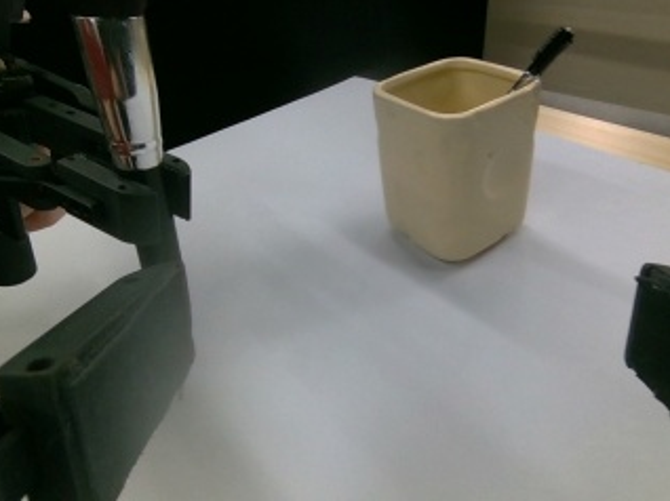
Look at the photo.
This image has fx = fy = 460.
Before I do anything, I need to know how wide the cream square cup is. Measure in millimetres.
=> The width of the cream square cup is 95 millimeters.
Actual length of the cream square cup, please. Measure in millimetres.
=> A ruler laid along the cream square cup would read about 137 millimeters.
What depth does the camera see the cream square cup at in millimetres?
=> The z-distance from the camera to the cream square cup is 242 millimeters.
